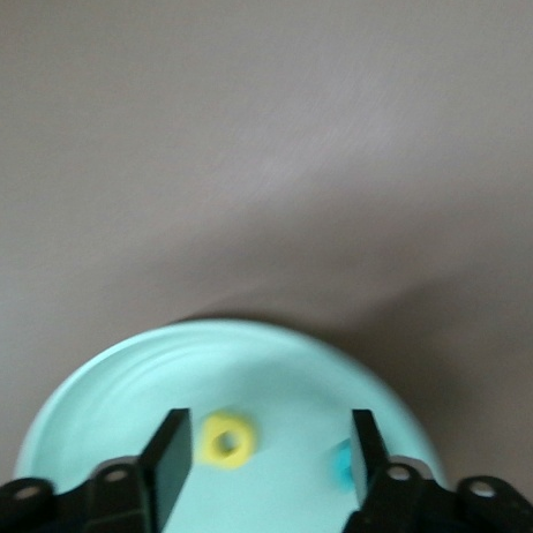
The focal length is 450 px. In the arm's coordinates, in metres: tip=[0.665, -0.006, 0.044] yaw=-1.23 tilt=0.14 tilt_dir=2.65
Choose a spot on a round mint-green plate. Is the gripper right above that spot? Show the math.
Round mint-green plate: at (267, 374)
Spot straight below the gripper: (285, 376)
Gap right in the image ≈ -0.008 m
Gap up in the image ≈ 0.001 m
Image right, in the arm's axes = (cos(yaw), sin(yaw)) = (cos(-1.23), sin(-1.23)) = (0.334, -0.942)
Image up, in the arm's axes = (-sin(yaw), cos(yaw)) = (0.942, 0.334)
Move = gap right × image right + gap up × image up = -0.008 × (0.334, -0.942) + 0.001 × (0.942, 0.334) = (-0.002, 0.008) m
New position = tip + move = (0.665, -0.006) + (-0.002, 0.008) = (0.663, 0.002) m
Distance to move = √((-0.002)² + 0.008²) = 0.008 m
Lined up (within 0.02 m)? 0.008 < 0.02, so yes
